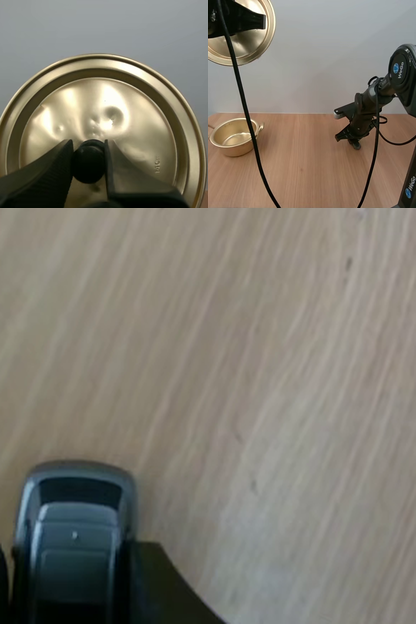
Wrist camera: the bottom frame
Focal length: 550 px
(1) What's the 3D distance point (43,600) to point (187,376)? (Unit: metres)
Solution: ~0.057 metres
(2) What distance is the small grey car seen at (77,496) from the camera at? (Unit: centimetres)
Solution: ~10.5 centimetres
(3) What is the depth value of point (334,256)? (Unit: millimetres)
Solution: ~138 millimetres
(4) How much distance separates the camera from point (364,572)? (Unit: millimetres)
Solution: ~137 millimetres
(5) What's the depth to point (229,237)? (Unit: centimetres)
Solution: ~13.0 centimetres
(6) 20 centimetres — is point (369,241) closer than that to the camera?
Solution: yes
